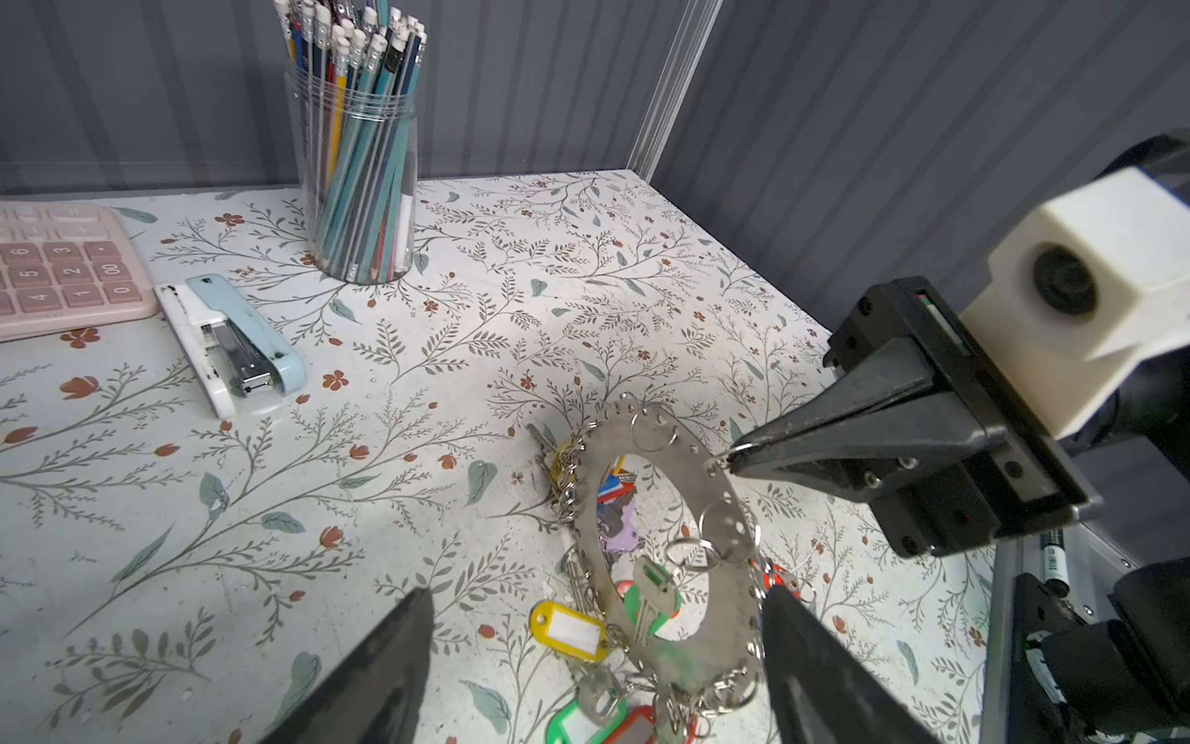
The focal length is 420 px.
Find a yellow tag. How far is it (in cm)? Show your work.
Position in the image: (564, 628)
Opposite edges: (530, 616), (609, 648)
Size in pixels = √((609 - 530)² + (648 - 616)²) = 85 px
True size ≈ 4.9 cm
Depth = focal length × true size / size in pixels = 420 × 4.9 / 85 = 24.2 cm
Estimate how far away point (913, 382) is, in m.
0.156
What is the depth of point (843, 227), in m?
0.620
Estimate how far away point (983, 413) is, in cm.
14.8
